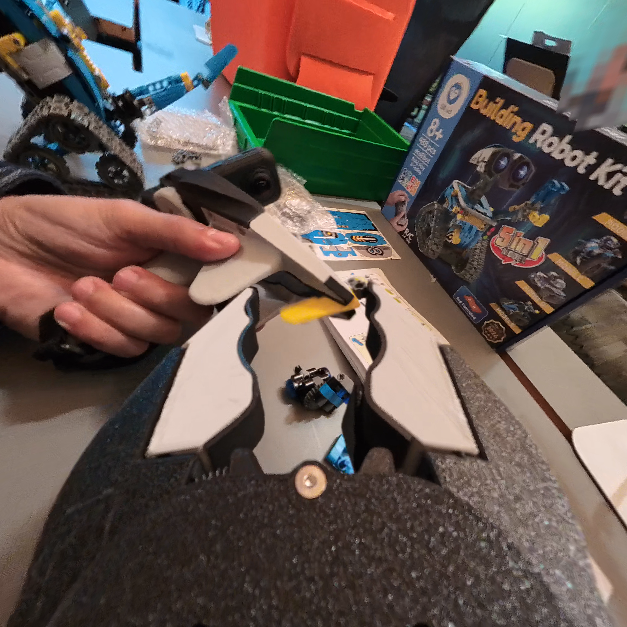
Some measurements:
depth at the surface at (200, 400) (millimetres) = 72
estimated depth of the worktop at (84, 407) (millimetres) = 175
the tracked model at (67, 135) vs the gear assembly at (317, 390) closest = gear assembly
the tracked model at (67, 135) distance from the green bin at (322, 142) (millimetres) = 296
